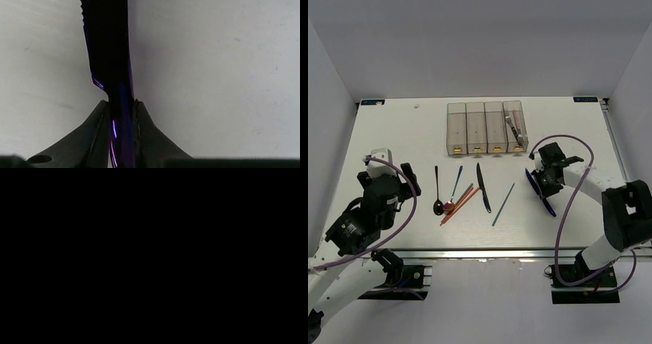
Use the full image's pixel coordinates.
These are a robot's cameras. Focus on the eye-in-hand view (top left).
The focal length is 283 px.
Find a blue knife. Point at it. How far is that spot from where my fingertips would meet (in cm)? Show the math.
Where the fingertips would meet: at (123, 107), depth ≈ 14.9 cm
Blue knife: at (102, 7), depth ≈ 12.6 cm
Forward = object depth - fingertip depth = 12.6 - 14.9 = -2.3 cm
Right of the fingertips ≈ -0.8 cm
Down from the fingertips ≈ -4.7 cm
Straight-line distance = √(forward² + right² + down²) = √((-2.3)² + (-0.8)² + (-4.7)²) = 5.3 cm
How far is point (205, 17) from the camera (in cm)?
13.6
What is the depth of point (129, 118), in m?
0.150
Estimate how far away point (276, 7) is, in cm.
13.2
